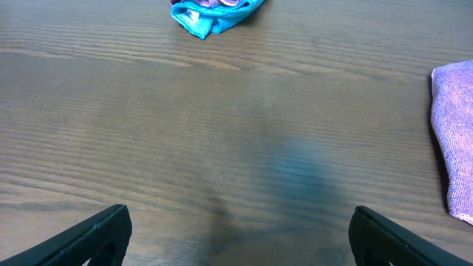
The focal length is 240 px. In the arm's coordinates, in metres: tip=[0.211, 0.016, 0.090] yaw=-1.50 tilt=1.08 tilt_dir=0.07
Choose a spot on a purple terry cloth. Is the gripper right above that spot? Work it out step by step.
Purple terry cloth: pixel (452, 76)
Where the gripper would land: (236, 259)
Offset right in the image: about 0.239 m
Offset up in the image: about 0.180 m
Image right, in the arm's axes = (cos(yaw), sin(yaw)) = (cos(-1.50), sin(-1.50)) = (0.071, -0.997)
Image up, in the arm's axes = (-sin(yaw), cos(yaw)) = (0.997, 0.071)
Move = offset right * image right + offset up * image up = 0.239 * (0.071, -0.997) + 0.180 * (0.997, 0.071) = (0.196, -0.226) m
Goal = tip + move = (0.211, 0.016) + (0.196, -0.226) = (0.407, -0.210) m
Distance to move = sqrt(0.196^2 + (-0.226)^2) = 0.299 m
Lined up (within 0.02 m)? 0.299 >= 0.02, so no
